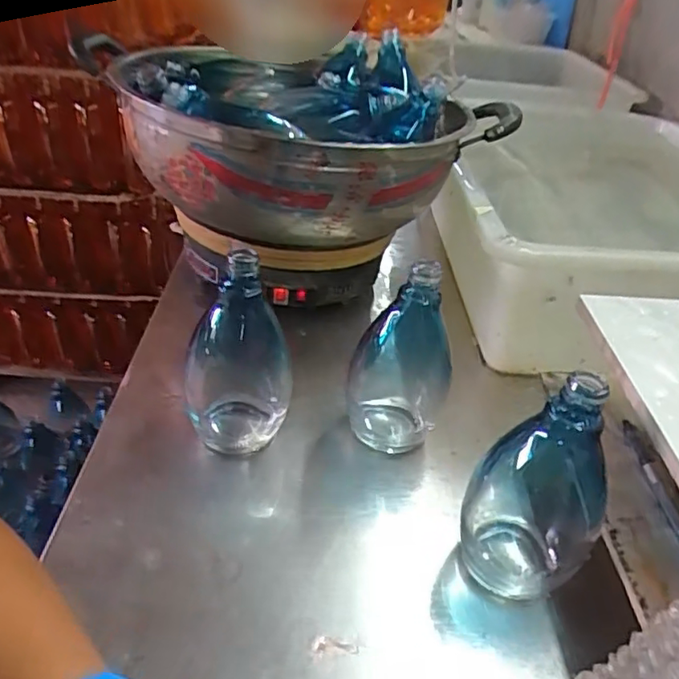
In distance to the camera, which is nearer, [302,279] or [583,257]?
[583,257]

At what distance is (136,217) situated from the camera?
3.657ft

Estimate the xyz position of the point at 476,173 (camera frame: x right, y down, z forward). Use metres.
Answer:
(0.180, -0.218, 0.765)

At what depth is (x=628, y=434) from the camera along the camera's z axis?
39.0 centimetres

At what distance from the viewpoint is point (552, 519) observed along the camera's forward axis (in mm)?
340

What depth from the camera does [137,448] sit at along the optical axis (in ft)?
1.379

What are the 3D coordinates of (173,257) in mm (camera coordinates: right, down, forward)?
(-321, -159, 1126)

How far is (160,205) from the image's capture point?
113.8 centimetres

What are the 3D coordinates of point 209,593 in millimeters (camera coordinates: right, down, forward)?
(-73, 144, 329)

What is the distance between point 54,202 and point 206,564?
3.311 feet

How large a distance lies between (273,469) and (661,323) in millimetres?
280

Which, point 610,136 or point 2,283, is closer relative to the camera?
point 610,136

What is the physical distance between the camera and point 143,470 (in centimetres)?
40.6

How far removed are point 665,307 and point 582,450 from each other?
15.3 centimetres

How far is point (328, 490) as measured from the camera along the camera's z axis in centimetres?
40.3

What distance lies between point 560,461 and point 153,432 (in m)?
0.285

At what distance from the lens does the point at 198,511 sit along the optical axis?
1.261 feet

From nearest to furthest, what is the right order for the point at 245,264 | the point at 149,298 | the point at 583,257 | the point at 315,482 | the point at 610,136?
the point at 245,264 → the point at 315,482 → the point at 583,257 → the point at 610,136 → the point at 149,298

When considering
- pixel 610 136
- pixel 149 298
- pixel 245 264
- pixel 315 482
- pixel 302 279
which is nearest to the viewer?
pixel 245 264

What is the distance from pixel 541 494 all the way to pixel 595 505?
0.095ft

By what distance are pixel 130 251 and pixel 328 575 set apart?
95.9 centimetres

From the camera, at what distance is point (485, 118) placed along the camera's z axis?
60.3 cm

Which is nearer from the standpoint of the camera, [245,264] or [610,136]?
[245,264]
